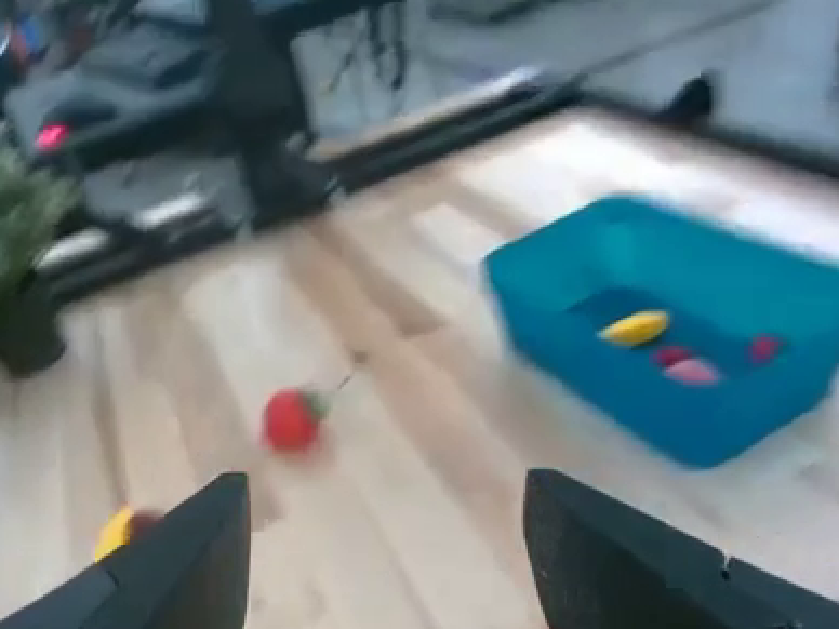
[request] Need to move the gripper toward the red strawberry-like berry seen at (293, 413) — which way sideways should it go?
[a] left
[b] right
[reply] a
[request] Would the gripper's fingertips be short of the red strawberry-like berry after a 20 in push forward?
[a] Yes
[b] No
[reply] b
